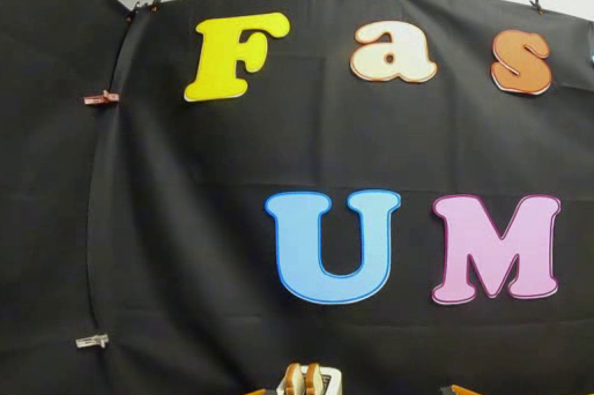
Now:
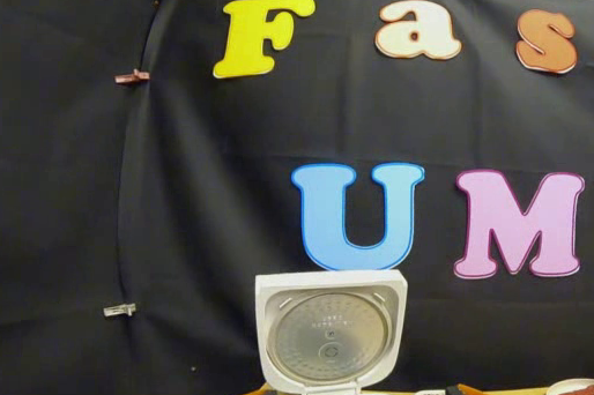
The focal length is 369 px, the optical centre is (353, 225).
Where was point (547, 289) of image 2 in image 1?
[526, 311]
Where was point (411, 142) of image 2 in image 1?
[387, 168]
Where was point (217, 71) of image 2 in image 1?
[189, 93]
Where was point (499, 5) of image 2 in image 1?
[475, 25]
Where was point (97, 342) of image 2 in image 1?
[71, 374]
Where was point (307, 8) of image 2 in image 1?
[282, 29]
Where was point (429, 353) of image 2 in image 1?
[410, 381]
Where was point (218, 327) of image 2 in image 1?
[194, 357]
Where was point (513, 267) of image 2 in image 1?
[492, 291]
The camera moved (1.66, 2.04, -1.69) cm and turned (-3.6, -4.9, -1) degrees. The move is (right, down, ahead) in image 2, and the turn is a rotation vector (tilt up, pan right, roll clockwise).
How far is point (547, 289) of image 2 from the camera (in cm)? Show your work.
Same point in image 1: (526, 311)
Lens distortion: too large to triangulate
Depth ≈ 88.9 cm
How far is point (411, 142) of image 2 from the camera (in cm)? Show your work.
Same point in image 1: (387, 168)
Lens distortion: too large to triangulate
Depth ≈ 90.4 cm
